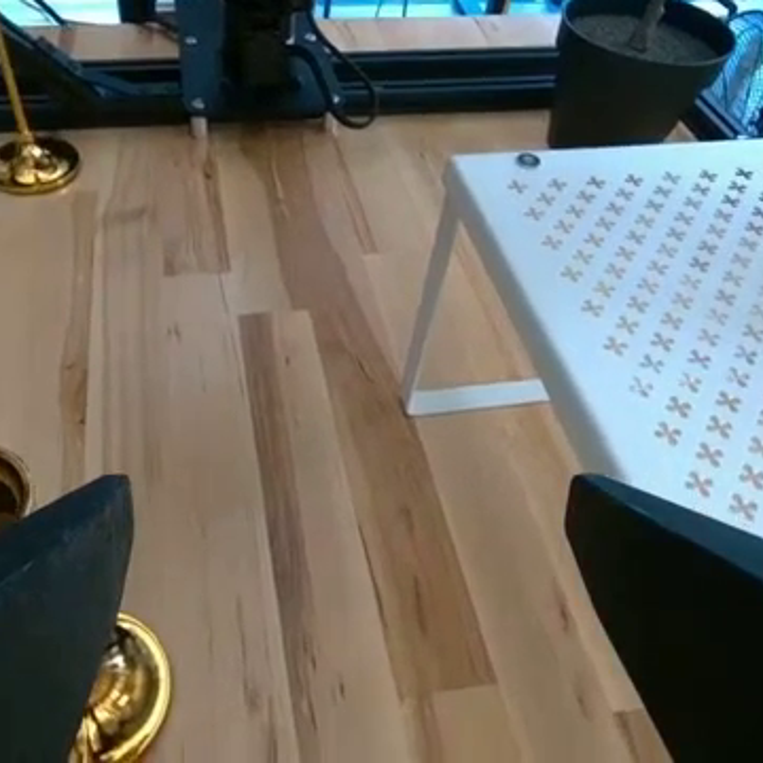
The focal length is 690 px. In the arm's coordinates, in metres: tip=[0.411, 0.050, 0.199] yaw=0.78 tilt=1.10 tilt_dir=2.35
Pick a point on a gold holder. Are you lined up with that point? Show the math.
Gold holder: pixel (117, 677)
Going straight down, the gripper lands: below the picture
Gap right in the picture ≈ -0.085 m
Gap up in the picture ≈ 0.038 m
Picture right, in the arm's axes = (cos(yaw), sin(yaw)) = (cos(0.78), sin(0.78)) = (0.711, 0.703)
Picture up, in the arm's axes = (-sin(yaw), cos(yaw)) = (-0.703, 0.711)
Move = gap right · picture right + gap up · picture up = -0.085 · (0.711, 0.703) + 0.038 · (-0.703, 0.711) = (-0.087, -0.033) m
Goal = tip + move = (0.411, 0.050) + (-0.087, -0.033) = (0.324, 0.017) m
Distance to move = √((-0.087)² + (-0.033)²) = 0.093 m
Lined up (within 0.02 m)? 0.093 ≥ 0.02, so no
